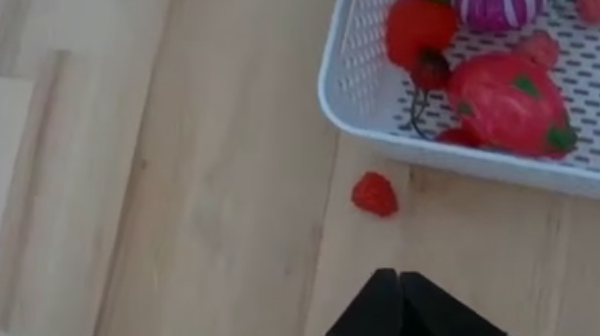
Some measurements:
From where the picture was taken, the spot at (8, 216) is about 15.2 in away.
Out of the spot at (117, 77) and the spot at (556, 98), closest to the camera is the spot at (556, 98).
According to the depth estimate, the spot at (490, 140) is 10.6 in from the camera.
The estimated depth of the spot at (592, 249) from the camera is 10.9 in.
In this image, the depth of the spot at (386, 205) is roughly 12.0 in.
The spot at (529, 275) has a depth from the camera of 11.1 in.
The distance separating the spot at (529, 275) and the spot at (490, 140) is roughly 3.2 in.
